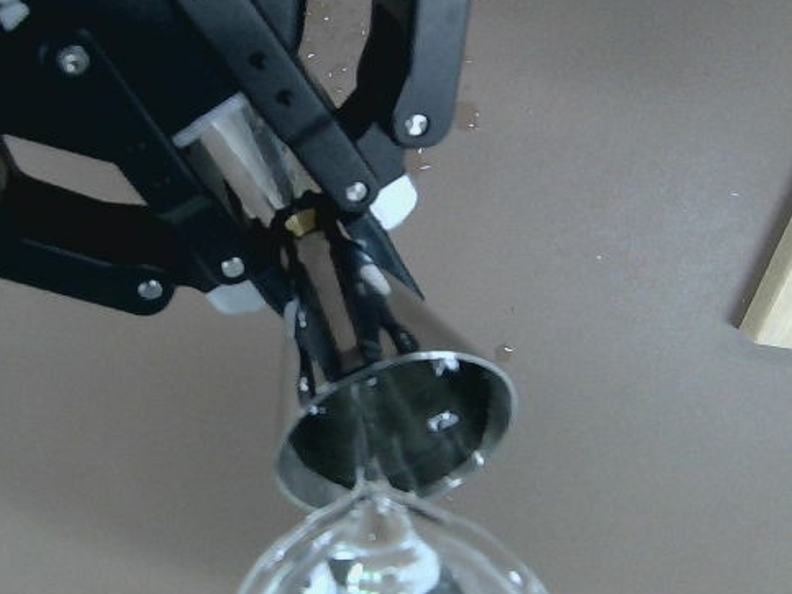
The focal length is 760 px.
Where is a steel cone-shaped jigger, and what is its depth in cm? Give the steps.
Pixel: (391, 401)
Edge pixels: (285, 362), (504, 374)
Size in the image = sqrt((504 - 285)^2 + (374 - 362)^2) = 219 px
True size ≈ 4.3 cm
Distance from the camera = focal length * true size / size in the image = 760 * 4.3 / 219 = 14.9 cm
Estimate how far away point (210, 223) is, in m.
0.16
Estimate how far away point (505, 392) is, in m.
0.14
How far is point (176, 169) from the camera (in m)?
0.15
